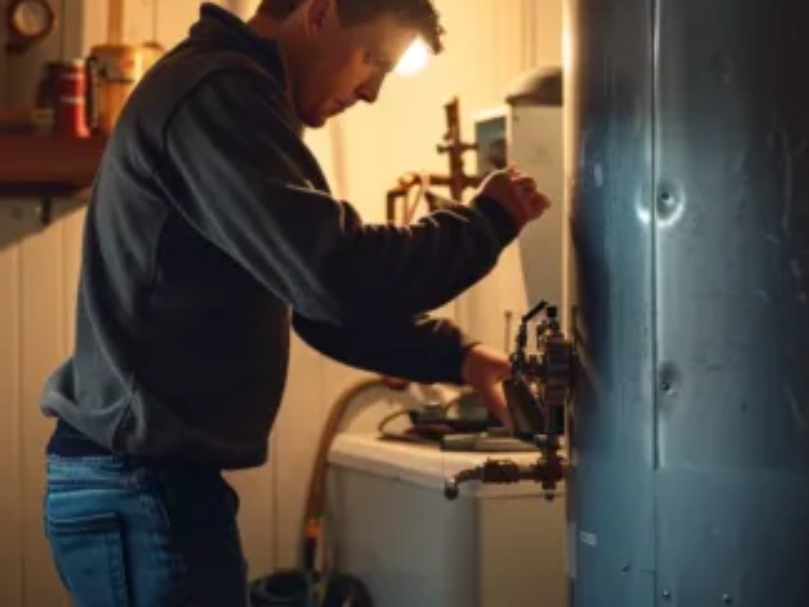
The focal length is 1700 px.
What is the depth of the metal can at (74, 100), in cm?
325.0
